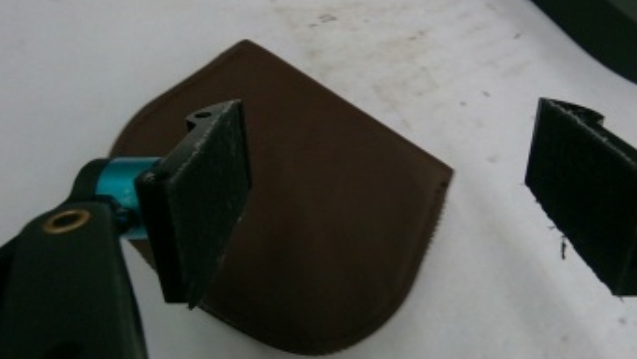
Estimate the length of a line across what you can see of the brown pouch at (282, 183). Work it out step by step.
Real span: about 9.9 cm
Endpoints: (204, 307), (338, 98)
Span in pixels = sqrt((338 - 204)^2 + (307 - 98)^2) = 248 px
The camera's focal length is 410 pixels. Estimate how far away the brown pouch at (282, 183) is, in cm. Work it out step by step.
Distance from the camera = focal length * real span / span in pixels = 410 * 9.9 / 248 = 16.4 cm
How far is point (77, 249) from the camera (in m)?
0.060
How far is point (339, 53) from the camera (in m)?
0.201
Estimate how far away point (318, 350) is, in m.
0.132
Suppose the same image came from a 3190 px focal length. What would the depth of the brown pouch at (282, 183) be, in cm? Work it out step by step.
Distance from the camera = focal length * real span / span in pixels = 3190 * 9.9 / 248 = 127.3 cm
